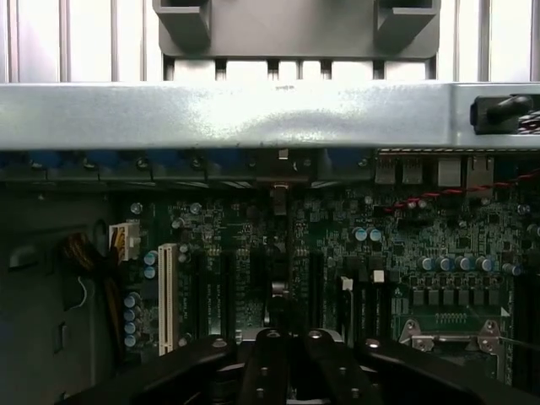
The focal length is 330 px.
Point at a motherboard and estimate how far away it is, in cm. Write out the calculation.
Location: (385, 256)
Edges: (140, 250), (521, 273)
Apparent size = √((521 - 140)² + (273 - 250)²) = 382 px
Actual size ≈ 26.3 cm
Distance from the camera = focal length × actual size / apparent size = 330 × 26.3 / 382 = 22.7 cm
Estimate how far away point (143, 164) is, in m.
0.122
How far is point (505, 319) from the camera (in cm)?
23.1
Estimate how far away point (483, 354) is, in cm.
23.0
